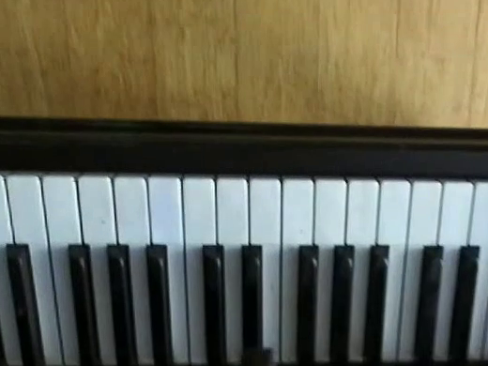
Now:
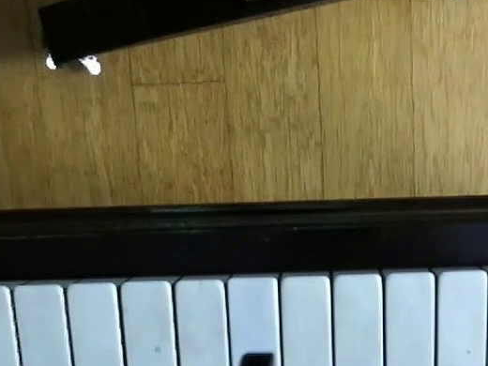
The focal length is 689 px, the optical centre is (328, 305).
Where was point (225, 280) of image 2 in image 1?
[146, 177]
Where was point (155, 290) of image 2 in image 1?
[100, 182]
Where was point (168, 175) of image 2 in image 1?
[95, 61]
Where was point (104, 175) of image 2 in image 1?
[35, 57]
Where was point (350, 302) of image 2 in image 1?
[227, 196]
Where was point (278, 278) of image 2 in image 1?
[181, 178]
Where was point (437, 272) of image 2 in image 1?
[283, 179]
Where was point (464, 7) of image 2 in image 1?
out of view
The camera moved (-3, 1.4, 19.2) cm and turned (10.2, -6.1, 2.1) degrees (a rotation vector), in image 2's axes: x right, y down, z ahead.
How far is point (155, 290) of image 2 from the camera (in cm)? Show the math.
Match in image 1: (100, 182)
Lens distortion: small
Corrected for the turn = (100, 182) rotated by (-10.2, 6.1, -2.1) degrees = (180, 314)
Disparity in x = 180 - 155 = 25 px
Pixels from centre = 180 - 328 = -148 px
Depth = (focal length * move right - pixels from centre * move ahead) / disparity = (689 * (-3) - (-148) * 19.2) / 25 = (-2067 - (-2841.6)) / 25 = 774.6 / 25 = 31.0 cm
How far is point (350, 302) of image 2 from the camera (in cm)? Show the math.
Match in image 1: (227, 196)
Lens distortion: small
Corrected for the turn = (227, 196) rotated by (-10.2, 6.1, -2.1) degrees = (300, 322)
Disparity in x = 300 - 350 = -50 px
Pixels from centre = 300 - 328 = -28 px
Depth = (focal length * move right - pixels from centre * move ahead) / disparity = (689 * (-3) - (-28) * 19.2) / (-50) = (-2067 - (-537.6)) / (-50) = -1529.4 / (-50) = 30.6 cm
